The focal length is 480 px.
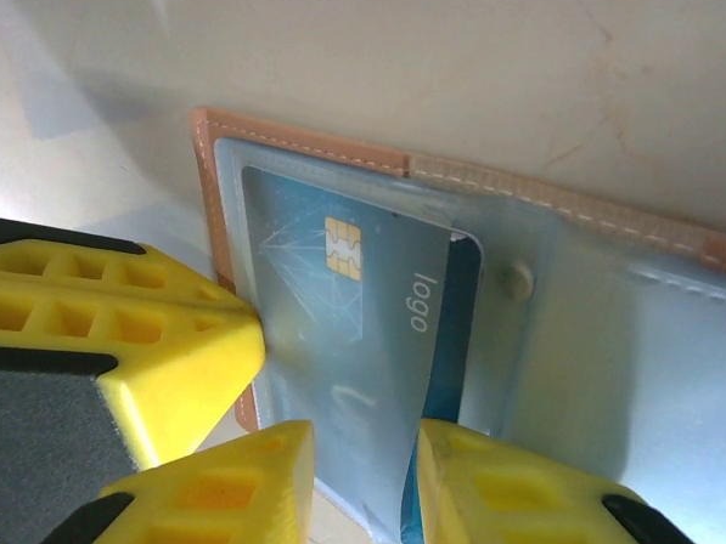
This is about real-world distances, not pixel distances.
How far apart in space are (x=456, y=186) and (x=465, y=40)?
0.070 feet

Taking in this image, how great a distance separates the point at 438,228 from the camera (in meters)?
0.075

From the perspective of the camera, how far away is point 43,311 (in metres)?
0.093

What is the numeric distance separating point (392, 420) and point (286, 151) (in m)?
0.059

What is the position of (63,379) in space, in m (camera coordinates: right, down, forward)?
(-0.052, 0.019, 0.082)

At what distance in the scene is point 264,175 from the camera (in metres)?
0.096

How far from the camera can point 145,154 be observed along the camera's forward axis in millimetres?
143

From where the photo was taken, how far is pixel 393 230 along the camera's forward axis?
80mm

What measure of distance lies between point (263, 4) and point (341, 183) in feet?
0.128

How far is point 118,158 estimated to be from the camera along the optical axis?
155mm

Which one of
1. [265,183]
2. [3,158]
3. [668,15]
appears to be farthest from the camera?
[3,158]

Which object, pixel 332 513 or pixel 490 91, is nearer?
pixel 490 91

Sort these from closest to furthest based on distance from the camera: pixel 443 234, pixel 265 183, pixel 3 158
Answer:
pixel 443 234 < pixel 265 183 < pixel 3 158

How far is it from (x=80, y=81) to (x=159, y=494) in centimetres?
14.2

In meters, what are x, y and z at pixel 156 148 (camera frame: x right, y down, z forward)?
(-0.060, -0.036, 0.137)

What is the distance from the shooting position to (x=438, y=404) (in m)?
0.089

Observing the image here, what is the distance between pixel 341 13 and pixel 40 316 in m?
0.080

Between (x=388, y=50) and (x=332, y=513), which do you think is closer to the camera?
(x=388, y=50)

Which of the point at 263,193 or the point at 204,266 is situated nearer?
the point at 263,193

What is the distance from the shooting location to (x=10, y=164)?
238mm

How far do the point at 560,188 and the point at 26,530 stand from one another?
0.121 metres

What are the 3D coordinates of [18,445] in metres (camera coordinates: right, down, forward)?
(-0.063, 0.032, 0.087)

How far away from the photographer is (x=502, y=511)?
60 millimetres
